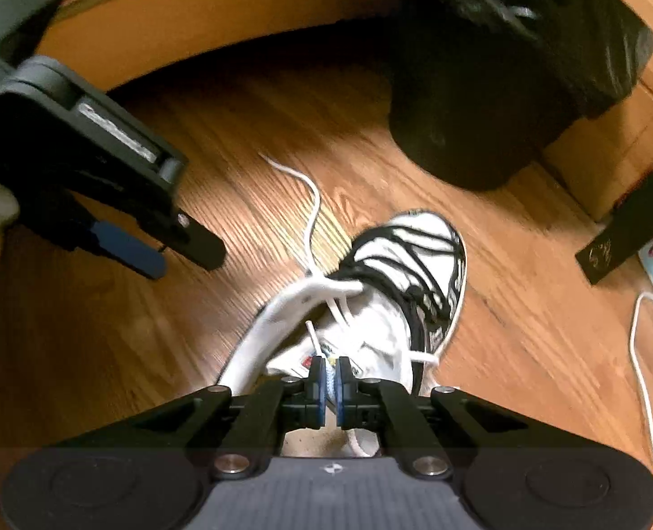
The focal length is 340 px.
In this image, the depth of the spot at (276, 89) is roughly 16.9 in.
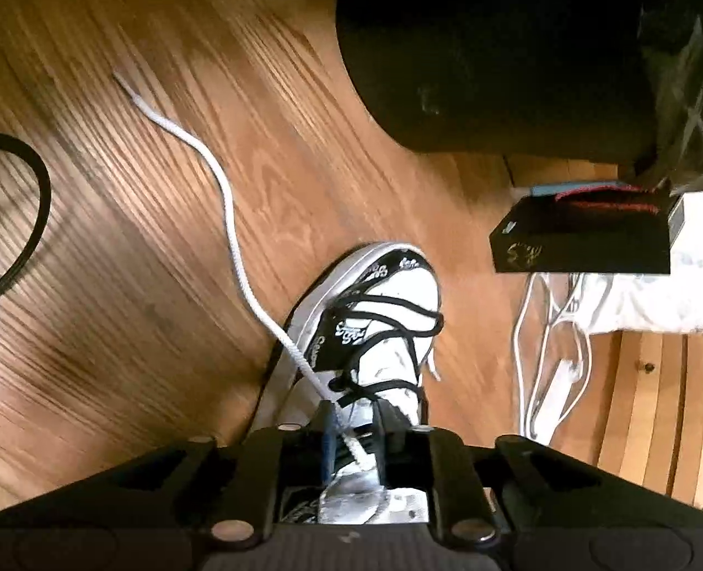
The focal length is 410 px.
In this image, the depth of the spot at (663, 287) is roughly 27.1 in.
